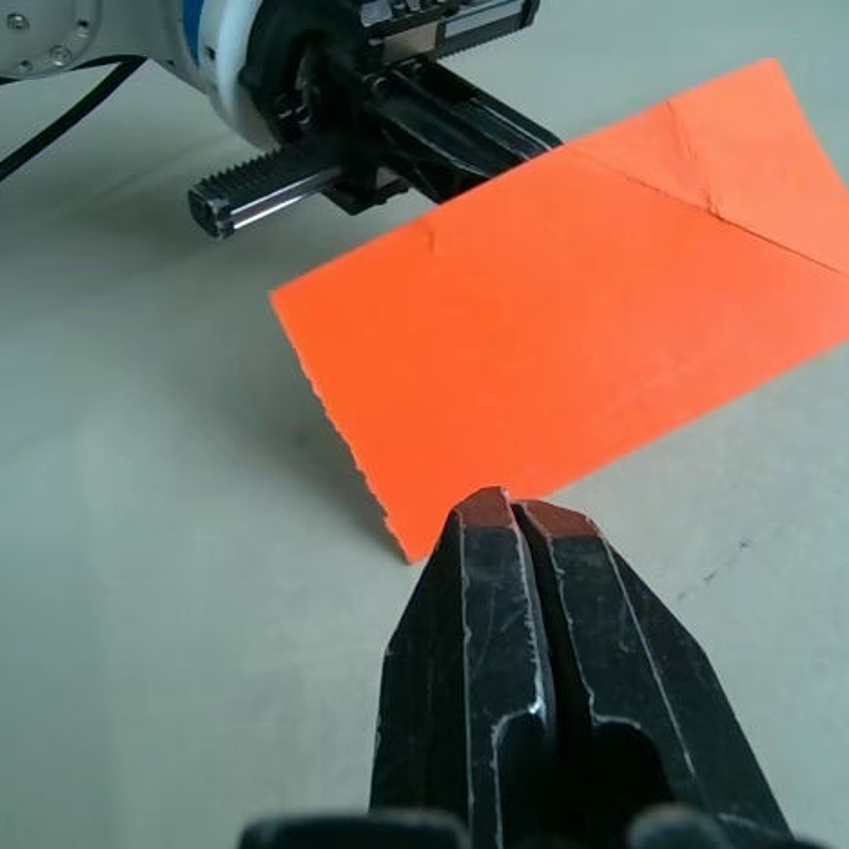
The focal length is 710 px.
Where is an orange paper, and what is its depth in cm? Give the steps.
Position in the image: (650, 271)
Endpoints: (337, 429), (837, 176)
Size in pixels = sqrt((837 - 337)**2 + (429 - 176)**2) = 560 px
Actual size ~ 13.6 cm
Depth = focal length * actual size / size in pixels = 710 * 13.6 / 560 = 17.2 cm
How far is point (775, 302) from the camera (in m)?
0.17
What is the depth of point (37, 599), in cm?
19.3
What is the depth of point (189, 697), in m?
0.17
